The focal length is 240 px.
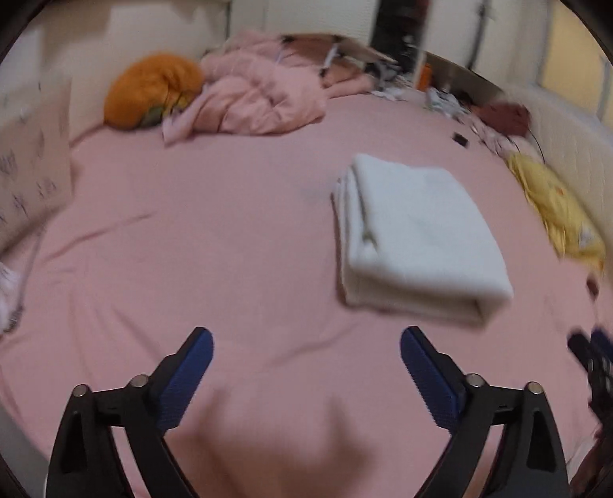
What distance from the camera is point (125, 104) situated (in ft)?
1.503

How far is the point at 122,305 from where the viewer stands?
21.4 centimetres

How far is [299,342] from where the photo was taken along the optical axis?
22.4cm

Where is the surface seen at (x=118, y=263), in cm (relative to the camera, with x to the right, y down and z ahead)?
(-24.7, 1.6, 25.0)

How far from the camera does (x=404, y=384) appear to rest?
206 mm

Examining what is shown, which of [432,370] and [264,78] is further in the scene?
[264,78]

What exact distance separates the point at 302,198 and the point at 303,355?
247 millimetres

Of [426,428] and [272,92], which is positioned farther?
[272,92]

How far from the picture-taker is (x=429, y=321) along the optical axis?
0.260 metres

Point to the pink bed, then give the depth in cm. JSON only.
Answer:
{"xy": [228, 270], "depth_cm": 27.3}

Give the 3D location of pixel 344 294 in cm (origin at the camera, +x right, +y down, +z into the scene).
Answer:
(4.3, 5.1, 27.2)

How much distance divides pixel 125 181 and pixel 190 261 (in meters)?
0.286

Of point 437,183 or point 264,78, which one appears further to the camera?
point 264,78

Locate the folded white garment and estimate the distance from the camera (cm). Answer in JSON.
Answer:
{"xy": [417, 234], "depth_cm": 25.1}

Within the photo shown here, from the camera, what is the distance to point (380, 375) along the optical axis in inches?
8.33

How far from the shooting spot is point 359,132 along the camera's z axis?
63.5cm

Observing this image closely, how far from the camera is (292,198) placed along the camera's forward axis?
38.0cm

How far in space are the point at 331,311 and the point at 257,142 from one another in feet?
1.388

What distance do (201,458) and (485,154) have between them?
1266mm
